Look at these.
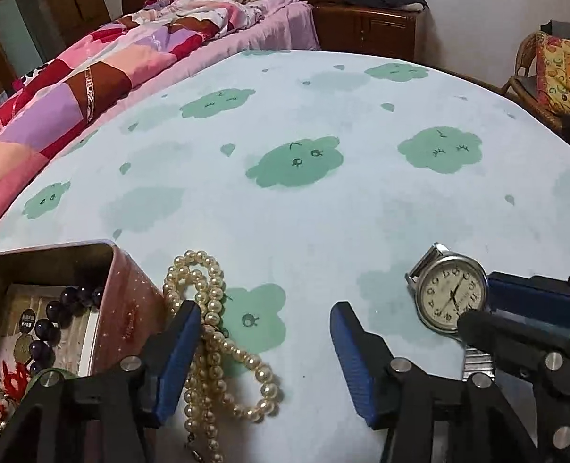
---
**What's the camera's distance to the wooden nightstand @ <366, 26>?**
110.5 cm

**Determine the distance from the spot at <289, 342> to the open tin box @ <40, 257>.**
14.0 cm

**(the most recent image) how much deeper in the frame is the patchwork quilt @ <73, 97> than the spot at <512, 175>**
43.3 cm

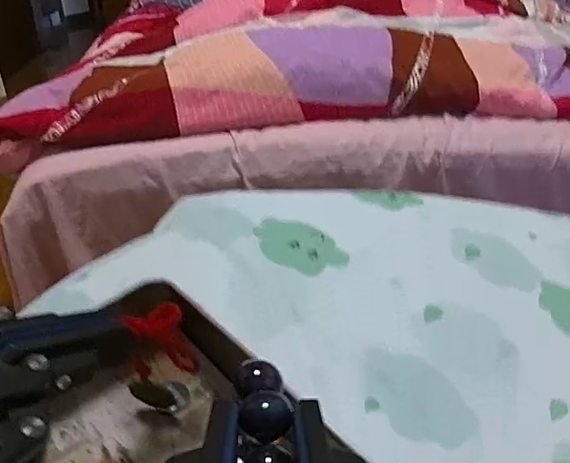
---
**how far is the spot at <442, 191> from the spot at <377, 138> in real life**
15.2 cm

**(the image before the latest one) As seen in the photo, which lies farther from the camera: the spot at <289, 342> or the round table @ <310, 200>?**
The round table @ <310, 200>

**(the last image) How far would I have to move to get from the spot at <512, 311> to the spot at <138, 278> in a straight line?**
22.9 cm

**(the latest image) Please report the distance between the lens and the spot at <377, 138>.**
80.5 cm

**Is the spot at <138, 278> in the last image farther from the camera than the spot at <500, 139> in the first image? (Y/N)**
Y

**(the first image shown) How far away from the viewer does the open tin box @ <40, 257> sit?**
11.6 cm

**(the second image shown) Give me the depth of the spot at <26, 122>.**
76.6 cm

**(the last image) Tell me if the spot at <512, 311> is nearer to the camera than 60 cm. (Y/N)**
Y

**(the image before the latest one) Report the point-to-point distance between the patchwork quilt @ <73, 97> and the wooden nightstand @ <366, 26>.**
127.4 cm

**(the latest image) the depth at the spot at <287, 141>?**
78.8 cm

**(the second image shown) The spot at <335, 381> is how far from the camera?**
23.2 cm

